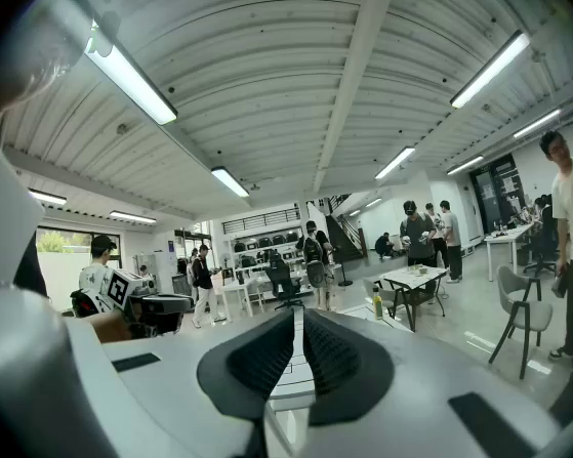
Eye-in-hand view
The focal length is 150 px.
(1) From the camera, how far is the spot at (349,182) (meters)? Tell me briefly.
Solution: Close to 4.59 m.
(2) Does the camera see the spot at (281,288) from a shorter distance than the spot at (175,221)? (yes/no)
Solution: yes
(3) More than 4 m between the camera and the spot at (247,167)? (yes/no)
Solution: no
